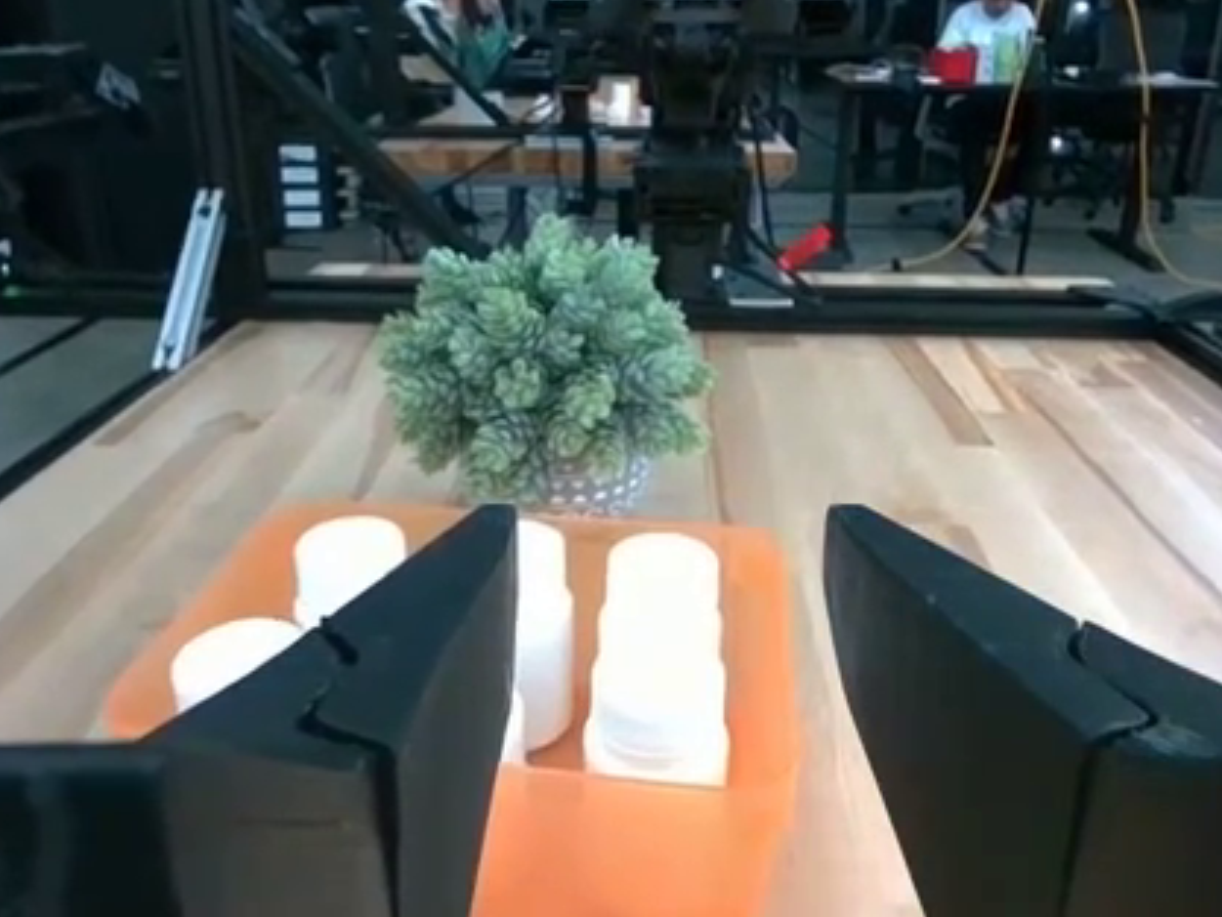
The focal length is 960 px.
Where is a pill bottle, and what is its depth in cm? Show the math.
Pixel: (654, 736)
Edges: (591, 714), (725, 724)
Size in the image = √((725 - 591)² + (724 - 714)²) = 134 px
Physical size ≈ 3.4 cm
Distance from the camera = focal length · physical size / size in the image = 960 · 3.4 / 134 = 24.4 cm
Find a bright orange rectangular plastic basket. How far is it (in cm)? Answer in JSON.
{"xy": [611, 851], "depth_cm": 23.3}
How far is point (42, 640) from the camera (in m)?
0.39
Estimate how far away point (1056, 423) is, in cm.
58.9
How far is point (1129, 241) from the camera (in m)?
3.62
